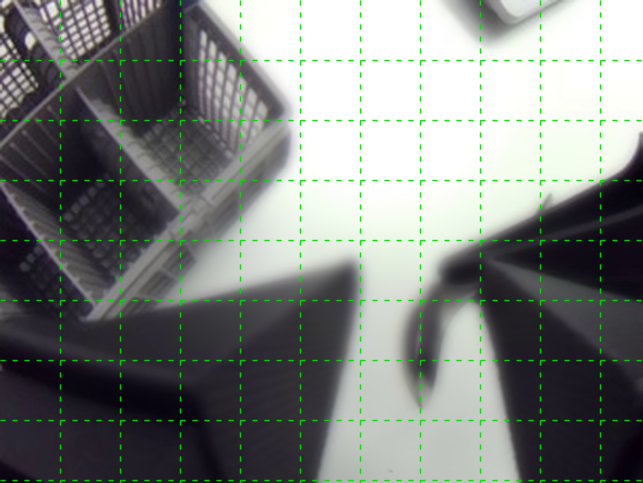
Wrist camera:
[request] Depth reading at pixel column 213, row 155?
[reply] Approximately 0.286 m
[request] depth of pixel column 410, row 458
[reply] Approximately 0.294 m
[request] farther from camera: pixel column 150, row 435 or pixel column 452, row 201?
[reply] Pixel column 452, row 201
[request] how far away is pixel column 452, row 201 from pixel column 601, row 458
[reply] Approximately 0.293 m
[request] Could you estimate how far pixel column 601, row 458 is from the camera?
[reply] Approximately 0.043 m
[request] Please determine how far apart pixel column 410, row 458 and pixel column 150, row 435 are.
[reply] Approximately 0.289 m
